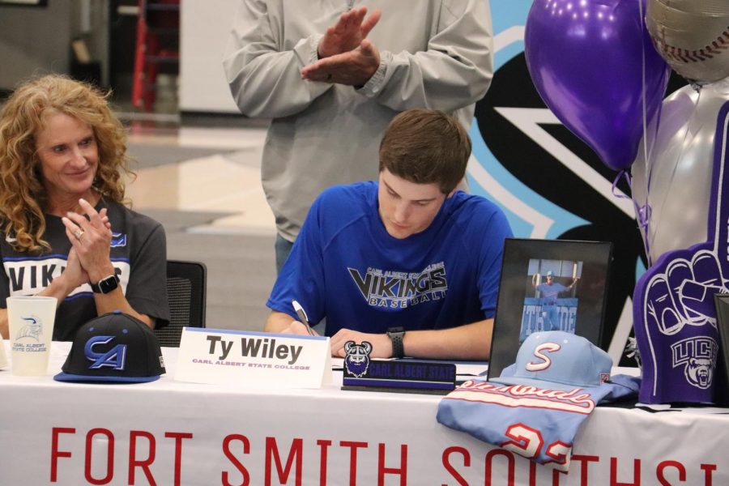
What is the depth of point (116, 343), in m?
4.555
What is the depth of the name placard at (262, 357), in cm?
455.1
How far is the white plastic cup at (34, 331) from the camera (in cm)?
460.0
